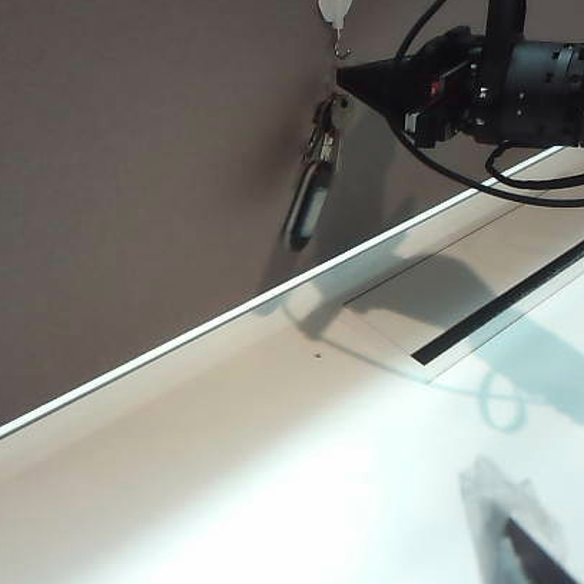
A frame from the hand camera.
Question: How much approach distance remains between the fingertips and the keys at 308,196 in cm?
Answer: Only counting the approach direction, the keys at 308,196 is forward of the fingertip plane by 39.1cm.

Question: Estimate how far the keys at 308,196 sits to the left or right of the gripper tips. Answer in cm.
Answer: For the fingers to line up with the keys at 308,196, the hand should shift 2.1cm right.

